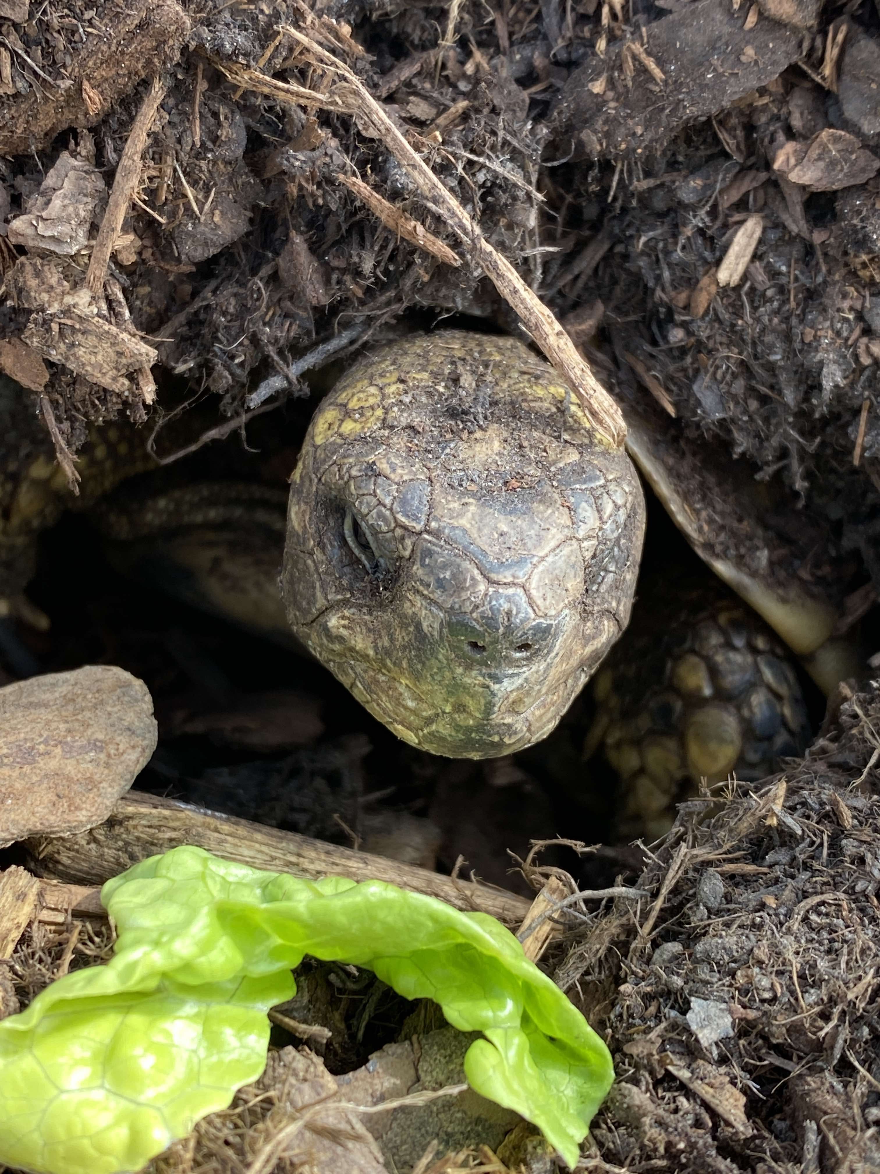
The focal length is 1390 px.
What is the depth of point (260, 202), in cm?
11.9
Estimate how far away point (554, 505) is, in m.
0.112
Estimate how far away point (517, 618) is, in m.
0.105
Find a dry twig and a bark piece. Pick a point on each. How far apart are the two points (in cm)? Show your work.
Dry twig: pixel (452, 212), depth ≈ 11.5 cm
Bark piece: pixel (89, 346), depth ≈ 11.2 cm
Gap across the image ≈ 3.1 cm
Depth gap = 11.5 - 11.2 = 0.3 cm
Total distance = √(gap across the image² + depth gap²) = √(3.1² + 0.3²) = 3.1 cm
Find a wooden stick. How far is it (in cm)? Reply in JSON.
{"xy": [249, 848], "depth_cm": 11.0}
